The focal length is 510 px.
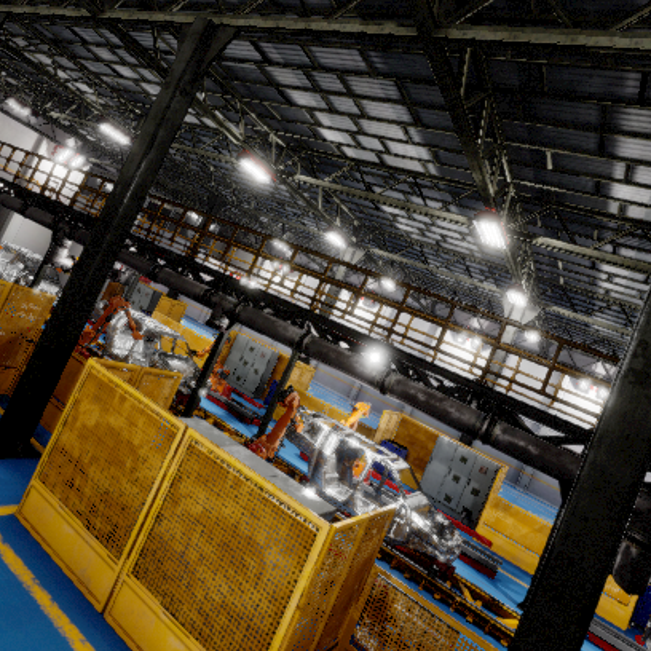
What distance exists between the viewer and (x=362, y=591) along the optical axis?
682 centimetres

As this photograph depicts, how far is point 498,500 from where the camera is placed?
1662 cm

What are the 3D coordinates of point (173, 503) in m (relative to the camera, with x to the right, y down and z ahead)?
(-1.73, 1.95, 5.85)

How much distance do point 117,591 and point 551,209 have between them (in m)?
12.2

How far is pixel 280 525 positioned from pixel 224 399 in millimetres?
12773

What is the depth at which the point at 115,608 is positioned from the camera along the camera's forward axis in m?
5.89

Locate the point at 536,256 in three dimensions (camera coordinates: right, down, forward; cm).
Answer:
(715, -249, 1793)

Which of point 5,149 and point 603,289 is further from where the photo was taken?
point 5,149

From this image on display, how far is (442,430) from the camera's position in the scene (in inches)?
1398

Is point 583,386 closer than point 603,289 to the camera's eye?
No

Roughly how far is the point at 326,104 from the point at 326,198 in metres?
9.48

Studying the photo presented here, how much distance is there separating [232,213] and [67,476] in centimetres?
3197

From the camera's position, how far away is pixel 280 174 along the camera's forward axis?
16539 mm

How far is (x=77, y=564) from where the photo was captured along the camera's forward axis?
6.23m

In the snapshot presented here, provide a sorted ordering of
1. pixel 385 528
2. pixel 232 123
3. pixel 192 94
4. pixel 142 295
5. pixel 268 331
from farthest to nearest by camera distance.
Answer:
pixel 142 295, pixel 232 123, pixel 268 331, pixel 192 94, pixel 385 528

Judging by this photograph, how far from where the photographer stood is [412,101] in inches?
422

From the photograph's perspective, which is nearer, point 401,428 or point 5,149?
point 401,428

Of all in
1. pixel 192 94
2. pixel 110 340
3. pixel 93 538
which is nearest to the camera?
pixel 93 538

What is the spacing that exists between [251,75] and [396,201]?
5.35 metres

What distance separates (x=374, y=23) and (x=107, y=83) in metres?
15.3

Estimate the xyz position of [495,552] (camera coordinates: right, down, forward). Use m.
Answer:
(4.90, 6.55, 16.39)

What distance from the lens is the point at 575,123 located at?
9.32 m

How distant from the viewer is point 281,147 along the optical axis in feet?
54.9
